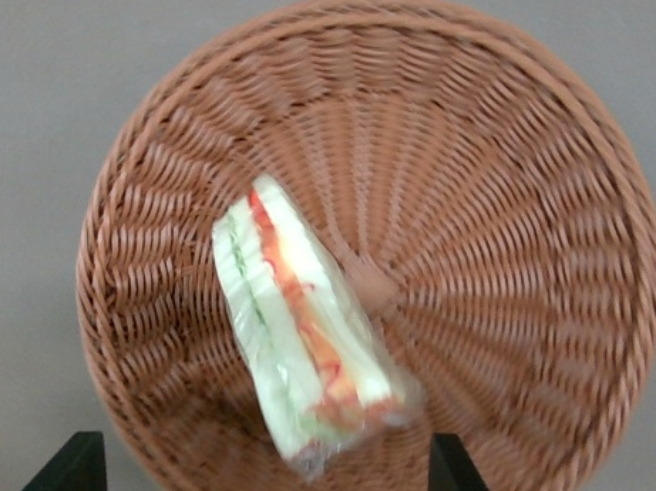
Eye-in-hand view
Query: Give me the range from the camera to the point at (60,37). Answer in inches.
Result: 12.4
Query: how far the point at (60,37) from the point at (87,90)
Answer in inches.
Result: 1.3
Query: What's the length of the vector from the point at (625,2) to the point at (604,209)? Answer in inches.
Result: 5.1
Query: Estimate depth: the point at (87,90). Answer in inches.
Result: 12.5
